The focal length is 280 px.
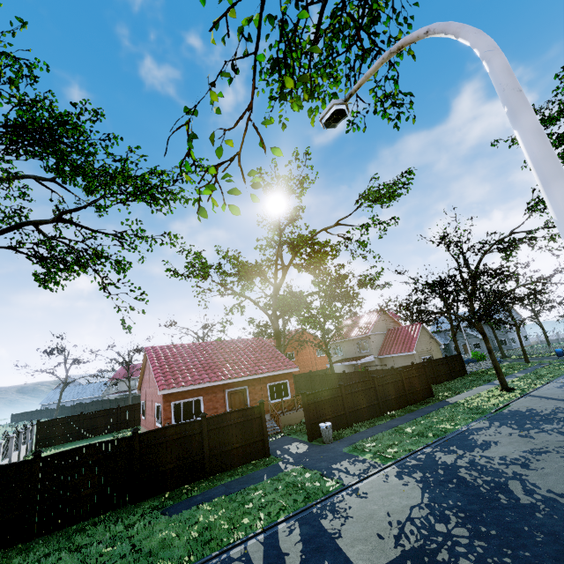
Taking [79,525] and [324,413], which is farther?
[324,413]

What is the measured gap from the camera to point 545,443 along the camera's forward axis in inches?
428

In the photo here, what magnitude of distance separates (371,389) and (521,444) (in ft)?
27.7

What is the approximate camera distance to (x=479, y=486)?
856 cm

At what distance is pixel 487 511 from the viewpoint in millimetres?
7281

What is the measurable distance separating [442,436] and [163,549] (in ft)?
40.4

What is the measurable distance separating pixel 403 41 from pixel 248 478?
46.5ft

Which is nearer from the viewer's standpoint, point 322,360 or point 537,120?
point 537,120

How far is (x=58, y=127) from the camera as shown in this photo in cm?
2056

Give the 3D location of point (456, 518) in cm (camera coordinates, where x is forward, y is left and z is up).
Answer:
(719, -444, -603)

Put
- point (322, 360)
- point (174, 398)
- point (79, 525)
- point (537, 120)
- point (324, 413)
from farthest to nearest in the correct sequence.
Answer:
point (322, 360), point (174, 398), point (324, 413), point (79, 525), point (537, 120)

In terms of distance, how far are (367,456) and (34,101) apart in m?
24.8

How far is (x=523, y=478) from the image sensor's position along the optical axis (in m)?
8.64

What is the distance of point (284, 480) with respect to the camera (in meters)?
10.9

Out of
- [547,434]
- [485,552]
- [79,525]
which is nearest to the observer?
[485,552]

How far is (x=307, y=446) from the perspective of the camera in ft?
47.9

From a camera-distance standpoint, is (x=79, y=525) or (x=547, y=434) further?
(x=547, y=434)

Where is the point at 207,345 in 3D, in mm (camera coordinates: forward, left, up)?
(24516, 6474, -5554)

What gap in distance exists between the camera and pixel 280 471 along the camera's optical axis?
11.9 metres

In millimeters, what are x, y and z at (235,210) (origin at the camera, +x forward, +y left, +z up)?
(3697, 607, 942)

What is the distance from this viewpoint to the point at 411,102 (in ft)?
26.6

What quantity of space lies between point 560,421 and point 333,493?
1168cm

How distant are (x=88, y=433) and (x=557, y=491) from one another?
34.8 meters
